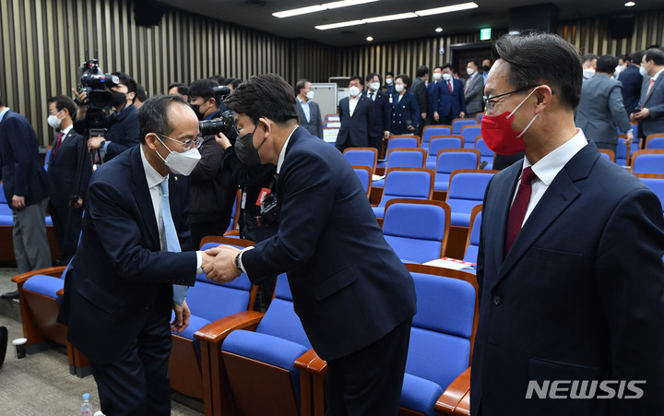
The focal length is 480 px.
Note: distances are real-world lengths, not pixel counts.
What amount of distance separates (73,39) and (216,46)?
324 centimetres

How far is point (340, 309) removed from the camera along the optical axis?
1.37m

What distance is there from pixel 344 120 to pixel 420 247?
4450mm

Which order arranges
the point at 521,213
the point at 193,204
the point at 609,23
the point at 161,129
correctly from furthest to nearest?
the point at 609,23 → the point at 193,204 → the point at 161,129 → the point at 521,213

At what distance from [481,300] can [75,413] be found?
89.2 inches

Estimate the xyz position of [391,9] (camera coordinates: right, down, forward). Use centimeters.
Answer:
(125, -418, 1015)

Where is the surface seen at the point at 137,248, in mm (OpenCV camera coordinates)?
(-603, 126, 1496)

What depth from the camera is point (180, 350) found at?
235cm

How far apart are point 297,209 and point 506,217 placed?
1.80 ft

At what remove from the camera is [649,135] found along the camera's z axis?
15.8 ft

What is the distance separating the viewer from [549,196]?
1023mm

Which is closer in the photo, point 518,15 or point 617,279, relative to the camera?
point 617,279

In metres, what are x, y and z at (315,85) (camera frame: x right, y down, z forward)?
(-0.40, -3.03, 11.91)

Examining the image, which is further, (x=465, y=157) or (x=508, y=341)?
(x=465, y=157)

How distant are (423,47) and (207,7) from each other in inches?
244

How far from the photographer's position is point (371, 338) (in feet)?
4.47

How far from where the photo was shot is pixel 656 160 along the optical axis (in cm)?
378

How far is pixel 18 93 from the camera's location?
7461mm

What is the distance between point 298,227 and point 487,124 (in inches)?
22.0

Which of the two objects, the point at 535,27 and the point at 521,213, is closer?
the point at 521,213

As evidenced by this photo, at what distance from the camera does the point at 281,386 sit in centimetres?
196

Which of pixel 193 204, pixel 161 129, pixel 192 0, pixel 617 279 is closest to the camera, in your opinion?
pixel 617 279

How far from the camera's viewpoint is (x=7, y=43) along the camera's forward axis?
7.21 metres
